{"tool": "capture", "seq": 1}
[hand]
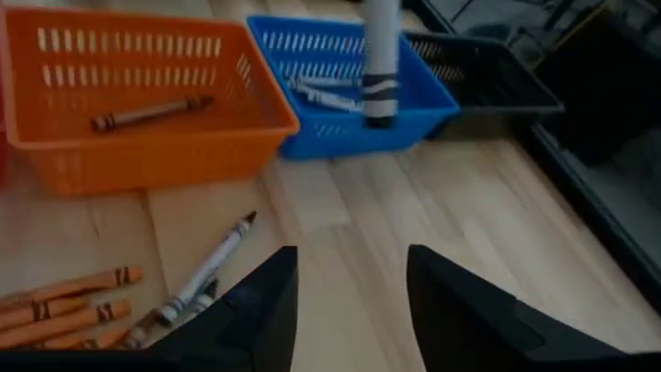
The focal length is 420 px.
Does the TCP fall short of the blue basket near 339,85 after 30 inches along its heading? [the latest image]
No.
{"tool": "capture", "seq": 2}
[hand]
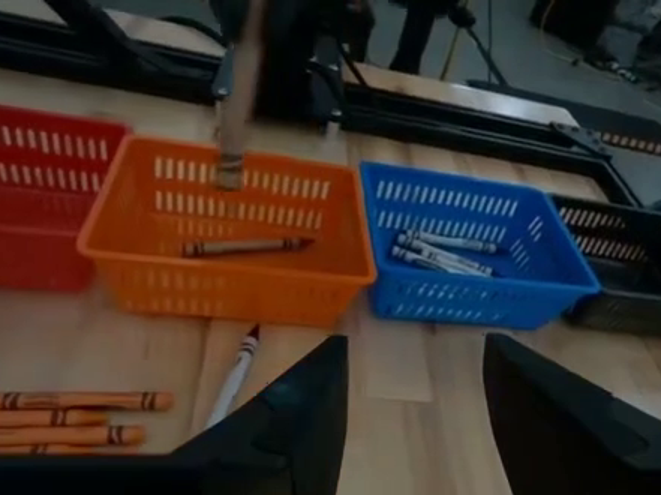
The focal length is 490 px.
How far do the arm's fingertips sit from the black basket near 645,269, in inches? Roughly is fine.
16
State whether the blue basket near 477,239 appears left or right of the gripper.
right
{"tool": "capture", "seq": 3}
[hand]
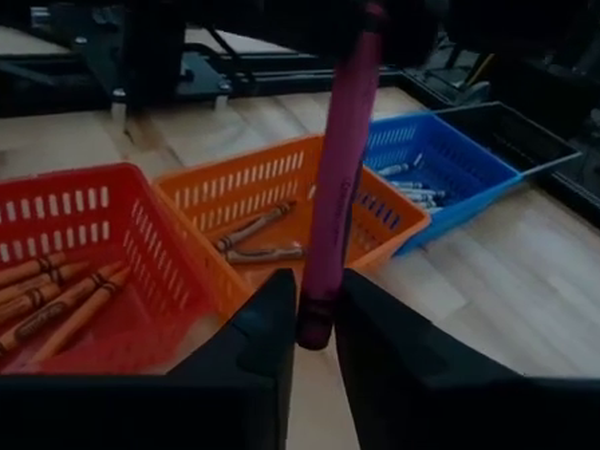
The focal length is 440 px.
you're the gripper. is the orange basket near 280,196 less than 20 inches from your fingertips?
Yes.
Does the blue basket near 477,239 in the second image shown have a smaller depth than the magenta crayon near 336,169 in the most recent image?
No.
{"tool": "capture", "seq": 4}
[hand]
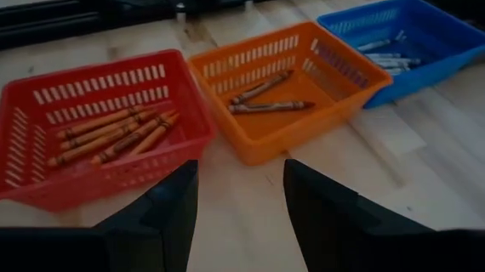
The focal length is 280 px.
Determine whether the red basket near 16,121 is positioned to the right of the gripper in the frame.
No.
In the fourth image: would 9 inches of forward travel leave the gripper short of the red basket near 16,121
No.
